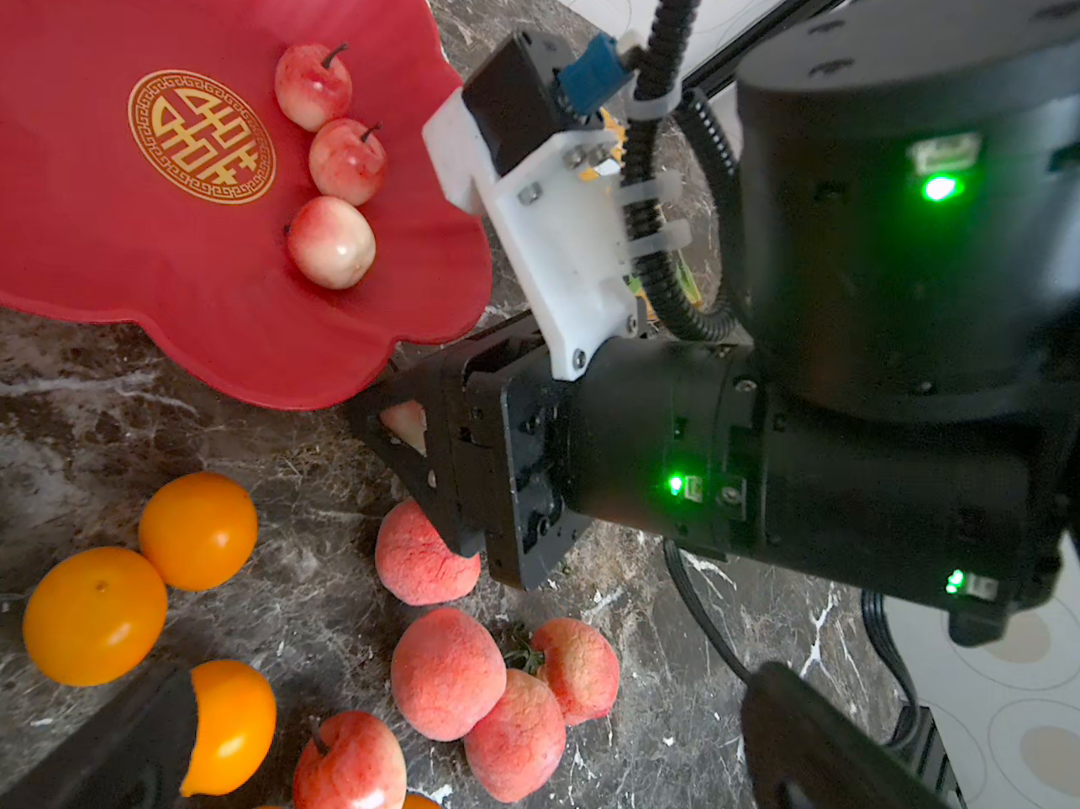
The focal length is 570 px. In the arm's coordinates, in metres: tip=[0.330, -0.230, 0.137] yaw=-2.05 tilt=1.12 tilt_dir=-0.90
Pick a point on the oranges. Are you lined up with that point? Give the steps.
Oranges: pixel (94, 616)
Spot straight below the gripper: (244, 695)
Offset right in the image ≈ -0.042 m
Offset up in the image ≈ 0.016 m
Image right, in the arm's axes = (cos(yaw), sin(yaw)) = (cos(-2.05), sin(-2.05)) = (-0.461, -0.887)
Image up, in the arm's axes = (-sin(yaw), cos(yaw)) = (0.887, -0.461)
Move = offset right * image right + offset up * image up = -0.042 * (-0.461, -0.887) + 0.016 * (0.887, -0.461) = (0.034, 0.030) m
New position = tip + move = (0.330, -0.230) + (0.034, 0.030) = (0.364, -0.200) m
Distance to move = sqrt(0.034^2 + 0.030^2) = 0.045 m
Lined up (within 0.02 m)? 0.045 >= 0.02, so no
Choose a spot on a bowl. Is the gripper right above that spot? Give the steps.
Bowl: pixel (0, 158)
Spot straight below the gripper: (244, 695)
Offset right in the image ≈ -0.100 m
Offset up in the image ≈ 0.140 m
Image right, in the arm's axes = (cos(yaw), sin(yaw)) = (cos(-2.05), sin(-2.05)) = (-0.461, -0.887)
Image up, in the arm's axes = (-sin(yaw), cos(yaw)) = (0.887, -0.461)
Move = offset right * image right + offset up * image up = -0.100 * (-0.461, -0.887) + 0.140 * (0.887, -0.461) = (0.170, 0.024) m
New position = tip + move = (0.330, -0.230) + (0.170, 0.024) = (0.500, -0.206) m
Distance to move = sqrt(0.170^2 + 0.024^2) = 0.172 m
Lined up (within 0.02 m)? 0.172 >= 0.02, so no
